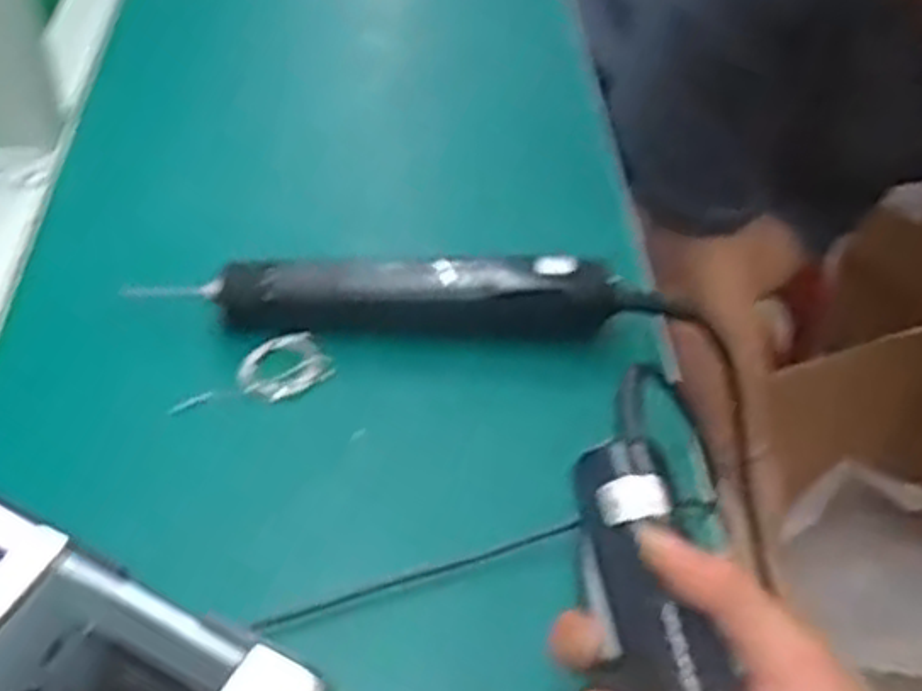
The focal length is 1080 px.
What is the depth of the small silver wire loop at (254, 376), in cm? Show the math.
Edge pixels: (169, 411), (333, 370)
Physical size across the line of sight ≈ 8.3 cm
Apparent size = √((333 - 169)² + (411 - 370)²) = 169 px
Distance from the camera = focal length · physical size / apparent size = 1080 · 8.3 / 169 = 53.0 cm
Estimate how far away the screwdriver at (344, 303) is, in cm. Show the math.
Edge pixels: (126, 293), (621, 293)
Physical size across the line of sight ≈ 25.2 cm
Apparent size = 621 - 126 = 495 px
Distance from the camera = focal length · physical size / apparent size = 1080 · 25.2 / 495 = 55.0 cm
